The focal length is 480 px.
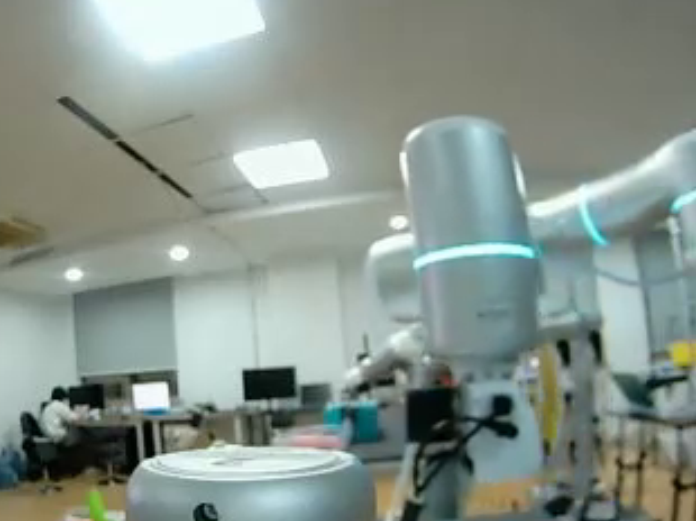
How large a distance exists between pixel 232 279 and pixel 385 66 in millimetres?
3337

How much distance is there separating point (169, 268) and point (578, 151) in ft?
14.241

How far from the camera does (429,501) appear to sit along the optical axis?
309 millimetres

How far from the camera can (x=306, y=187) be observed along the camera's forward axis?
13.362 ft

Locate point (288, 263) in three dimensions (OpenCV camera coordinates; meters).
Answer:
(-0.653, 0.036, 5.246)

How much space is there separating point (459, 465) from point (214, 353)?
5.009 meters

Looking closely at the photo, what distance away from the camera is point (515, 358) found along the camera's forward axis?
0.337 metres

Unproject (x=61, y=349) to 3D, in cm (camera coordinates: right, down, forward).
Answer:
(-363.4, 104.1, 521.3)

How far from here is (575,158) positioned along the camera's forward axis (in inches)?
147.17

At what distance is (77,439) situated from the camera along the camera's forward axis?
4.512 metres

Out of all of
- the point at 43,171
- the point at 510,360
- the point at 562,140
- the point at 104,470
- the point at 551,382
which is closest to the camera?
the point at 510,360

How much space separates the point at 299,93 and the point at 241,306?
118.09 inches

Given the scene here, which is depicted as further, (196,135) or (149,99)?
(196,135)

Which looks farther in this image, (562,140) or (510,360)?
(562,140)

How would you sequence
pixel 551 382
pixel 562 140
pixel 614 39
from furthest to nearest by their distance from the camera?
pixel 551 382 > pixel 562 140 > pixel 614 39

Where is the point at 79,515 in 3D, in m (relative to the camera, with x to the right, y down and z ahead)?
(-1.487, 1.410, 2.081)

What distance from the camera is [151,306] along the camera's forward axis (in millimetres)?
5150

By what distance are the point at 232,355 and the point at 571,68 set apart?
13.965 feet

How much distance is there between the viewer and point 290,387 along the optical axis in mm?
4785

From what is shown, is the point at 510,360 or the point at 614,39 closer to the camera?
the point at 510,360

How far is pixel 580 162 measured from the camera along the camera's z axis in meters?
3.834

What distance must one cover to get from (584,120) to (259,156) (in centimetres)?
242.2

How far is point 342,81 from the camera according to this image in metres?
2.648
